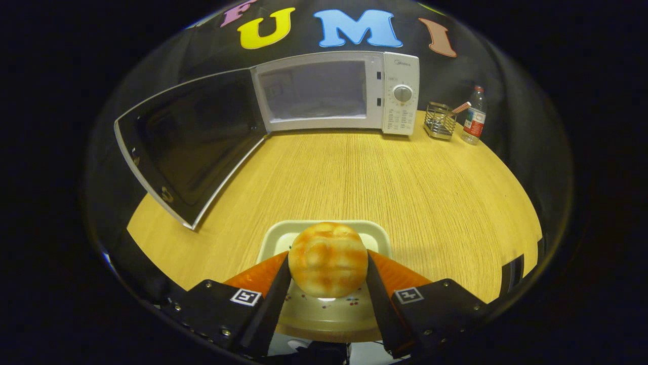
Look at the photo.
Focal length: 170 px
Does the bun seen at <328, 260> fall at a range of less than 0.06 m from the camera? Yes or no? No.
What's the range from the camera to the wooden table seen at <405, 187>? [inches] 9.7 in.
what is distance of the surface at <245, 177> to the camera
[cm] 31.7 cm.
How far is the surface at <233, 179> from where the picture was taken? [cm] 31.8 cm.
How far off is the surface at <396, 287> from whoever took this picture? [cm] 7.8 cm.
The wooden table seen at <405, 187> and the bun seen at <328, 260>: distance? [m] 0.195 m.
